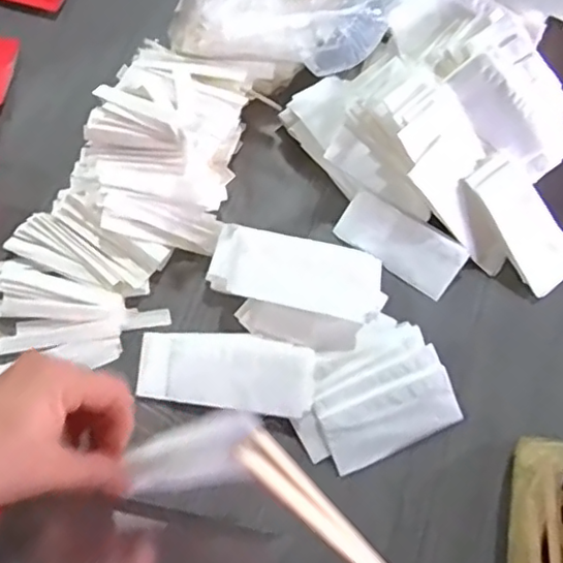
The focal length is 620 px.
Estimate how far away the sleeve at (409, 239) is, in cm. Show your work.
Endpoints: (346, 208), (455, 277)
True size ≈ 10.1 cm
Size in the image = √((455 − 346)² + (277 − 208)²) = 129 px
Distance = focal length × true size ÷ size in the image = 620 × 10.1 ÷ 129 = 48.5 cm
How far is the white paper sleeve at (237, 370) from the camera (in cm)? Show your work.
Endpoints: (139, 358), (314, 383)
True size ≈ 12.9 cm
Size in the image = √((314 − 139)² + (383 − 358)²) = 177 px
Distance = focal length × true size ÷ size in the image = 620 × 12.9 ÷ 177 = 45.2 cm
